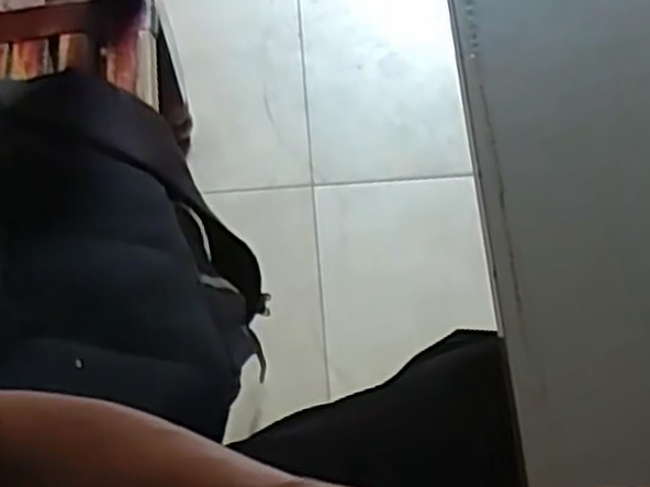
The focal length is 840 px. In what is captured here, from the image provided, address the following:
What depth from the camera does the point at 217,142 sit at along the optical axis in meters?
1.263

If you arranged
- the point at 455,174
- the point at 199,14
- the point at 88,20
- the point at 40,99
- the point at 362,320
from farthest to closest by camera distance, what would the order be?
the point at 199,14, the point at 455,174, the point at 362,320, the point at 88,20, the point at 40,99

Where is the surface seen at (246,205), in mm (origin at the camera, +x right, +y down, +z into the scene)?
(-107, -52, 1196)

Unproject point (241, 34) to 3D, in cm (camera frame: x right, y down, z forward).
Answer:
(-12.9, -33.0, 137.4)

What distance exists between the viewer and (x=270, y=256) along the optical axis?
1137mm

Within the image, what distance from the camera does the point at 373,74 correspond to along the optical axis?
4.357 ft

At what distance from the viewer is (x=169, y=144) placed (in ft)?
2.781

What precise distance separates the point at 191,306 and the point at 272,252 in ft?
1.345

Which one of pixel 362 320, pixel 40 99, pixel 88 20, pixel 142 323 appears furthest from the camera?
pixel 362 320

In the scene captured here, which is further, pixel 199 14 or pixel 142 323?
pixel 199 14

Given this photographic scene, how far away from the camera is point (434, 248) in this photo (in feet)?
3.548

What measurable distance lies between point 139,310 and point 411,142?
625mm

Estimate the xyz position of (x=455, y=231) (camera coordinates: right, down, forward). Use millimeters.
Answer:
(171, -15, 1089)

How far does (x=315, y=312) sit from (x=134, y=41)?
1.266ft

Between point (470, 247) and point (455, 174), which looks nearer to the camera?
point (470, 247)

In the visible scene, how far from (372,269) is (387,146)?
23.1 cm

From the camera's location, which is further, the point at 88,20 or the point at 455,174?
the point at 455,174

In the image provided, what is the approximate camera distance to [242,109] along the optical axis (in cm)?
130.4

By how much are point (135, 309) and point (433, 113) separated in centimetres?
66.2

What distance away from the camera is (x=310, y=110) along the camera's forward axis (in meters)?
1.296

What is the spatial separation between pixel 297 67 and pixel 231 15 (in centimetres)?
16.1

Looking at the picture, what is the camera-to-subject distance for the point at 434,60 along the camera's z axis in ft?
4.280

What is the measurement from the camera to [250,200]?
1203 mm
